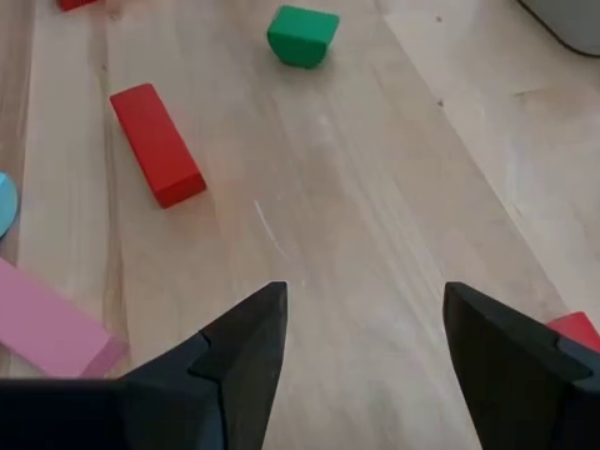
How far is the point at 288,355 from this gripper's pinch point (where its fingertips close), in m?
0.073

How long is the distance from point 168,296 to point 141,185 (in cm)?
6.5

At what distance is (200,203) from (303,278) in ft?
0.218

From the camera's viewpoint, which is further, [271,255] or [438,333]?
[271,255]

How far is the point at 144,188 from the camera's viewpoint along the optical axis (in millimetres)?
213

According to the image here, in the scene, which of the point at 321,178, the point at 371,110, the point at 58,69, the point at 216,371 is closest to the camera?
the point at 216,371

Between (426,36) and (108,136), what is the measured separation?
212 millimetres

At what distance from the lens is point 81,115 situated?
241 millimetres

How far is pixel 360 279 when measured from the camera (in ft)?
0.600

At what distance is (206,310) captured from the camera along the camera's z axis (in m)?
0.179

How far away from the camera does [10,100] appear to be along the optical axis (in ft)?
0.819

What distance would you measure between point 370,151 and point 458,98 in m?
0.071

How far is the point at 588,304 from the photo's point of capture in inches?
6.74

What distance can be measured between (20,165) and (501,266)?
0.827 feet

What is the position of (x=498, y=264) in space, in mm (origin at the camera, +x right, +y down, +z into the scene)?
(93, 18, 183)

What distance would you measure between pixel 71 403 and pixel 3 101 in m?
0.278

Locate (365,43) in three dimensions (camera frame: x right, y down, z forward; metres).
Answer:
(0.044, -0.122, 0.268)

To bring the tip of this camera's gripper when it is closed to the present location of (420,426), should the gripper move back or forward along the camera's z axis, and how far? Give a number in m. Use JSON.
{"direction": "forward", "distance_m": 0.043}

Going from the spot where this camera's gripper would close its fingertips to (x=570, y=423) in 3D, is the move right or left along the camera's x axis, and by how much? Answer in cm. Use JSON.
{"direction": "right", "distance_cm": 2.1}

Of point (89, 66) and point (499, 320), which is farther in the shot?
point (89, 66)

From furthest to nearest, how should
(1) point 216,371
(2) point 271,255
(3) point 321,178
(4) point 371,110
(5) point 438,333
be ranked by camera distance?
(4) point 371,110
(3) point 321,178
(2) point 271,255
(5) point 438,333
(1) point 216,371

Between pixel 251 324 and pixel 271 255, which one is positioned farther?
pixel 271 255

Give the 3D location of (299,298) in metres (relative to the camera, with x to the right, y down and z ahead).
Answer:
(0.000, 0.032, 0.180)

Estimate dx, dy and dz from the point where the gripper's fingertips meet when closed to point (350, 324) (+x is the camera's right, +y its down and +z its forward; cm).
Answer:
(0.4, 2.4, 6.4)

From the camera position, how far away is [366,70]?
254mm

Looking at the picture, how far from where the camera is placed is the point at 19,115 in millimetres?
243

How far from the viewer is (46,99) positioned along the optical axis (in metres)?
0.249
